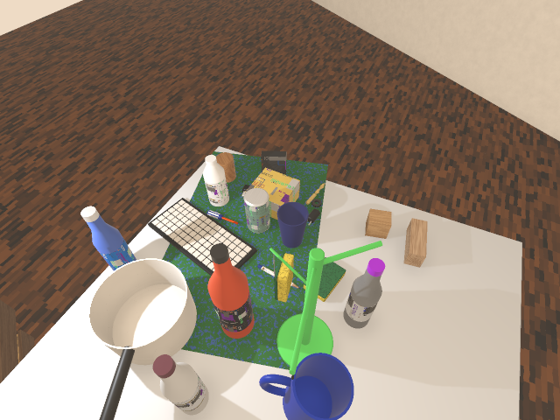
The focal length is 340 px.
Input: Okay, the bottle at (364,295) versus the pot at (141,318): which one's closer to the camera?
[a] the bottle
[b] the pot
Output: [a]
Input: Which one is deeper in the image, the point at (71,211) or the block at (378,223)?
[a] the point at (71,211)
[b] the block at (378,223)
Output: [a]
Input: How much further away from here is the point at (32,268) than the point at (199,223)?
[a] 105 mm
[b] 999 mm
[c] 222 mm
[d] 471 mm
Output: [b]
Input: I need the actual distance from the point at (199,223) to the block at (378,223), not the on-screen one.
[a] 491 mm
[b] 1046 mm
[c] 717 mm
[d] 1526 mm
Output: [a]
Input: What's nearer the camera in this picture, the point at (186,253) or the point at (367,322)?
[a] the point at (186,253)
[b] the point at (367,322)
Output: [b]
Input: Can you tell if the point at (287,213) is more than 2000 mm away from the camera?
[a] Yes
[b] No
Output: [b]
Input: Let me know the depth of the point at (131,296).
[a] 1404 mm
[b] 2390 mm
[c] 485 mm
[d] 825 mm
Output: [d]
